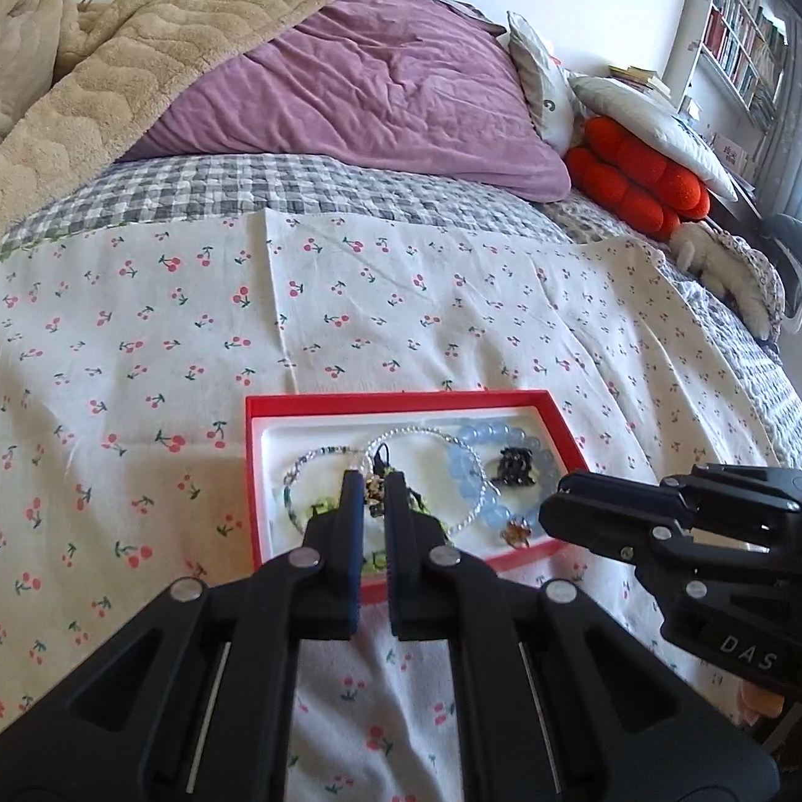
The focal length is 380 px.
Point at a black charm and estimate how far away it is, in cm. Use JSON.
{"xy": [517, 466], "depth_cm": 18.9}
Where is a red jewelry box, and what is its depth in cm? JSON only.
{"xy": [564, 432], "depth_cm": 20.4}
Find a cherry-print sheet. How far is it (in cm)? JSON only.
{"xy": [141, 346], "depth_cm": 22.5}
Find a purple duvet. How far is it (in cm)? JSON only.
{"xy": [376, 93], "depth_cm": 44.1}
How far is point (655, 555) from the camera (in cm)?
8.2
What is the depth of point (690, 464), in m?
0.26
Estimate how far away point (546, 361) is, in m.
0.30
